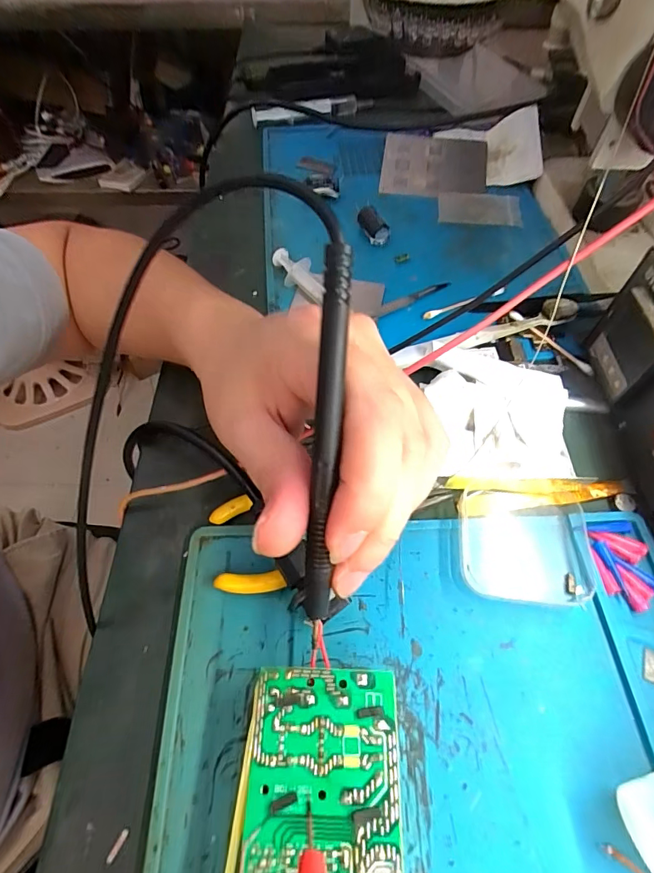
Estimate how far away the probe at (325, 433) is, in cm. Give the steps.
Endpoints: (342, 242), (316, 621)
Actual span ≈ 10.8 cm
Apparent span = √((342 − 316)² + (621 − 242)²) = 380 px
Focal length ≈ 430 px
Depth = focal length × actual span ÷ apparent span = 430 × 10.8 ÷ 380 = 12.2 cm
